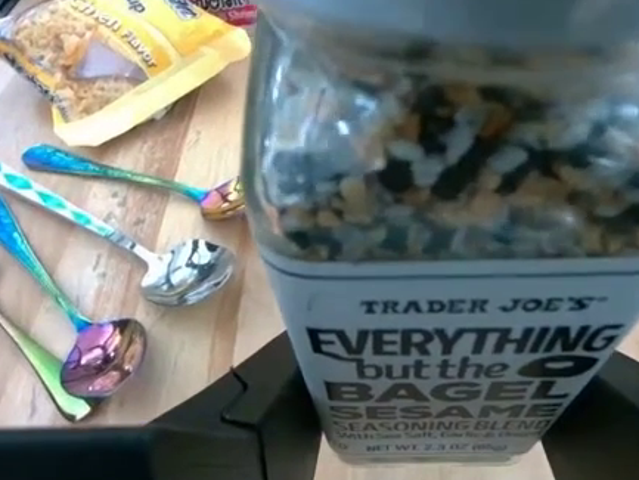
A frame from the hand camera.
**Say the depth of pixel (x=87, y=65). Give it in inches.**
~11.3 in.

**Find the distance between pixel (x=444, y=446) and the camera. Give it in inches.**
~3.5 in.

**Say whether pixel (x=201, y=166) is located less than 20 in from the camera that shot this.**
Yes.

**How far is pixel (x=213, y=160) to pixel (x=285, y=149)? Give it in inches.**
~9.5 in.

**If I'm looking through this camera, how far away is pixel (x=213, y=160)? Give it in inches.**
~10.9 in.

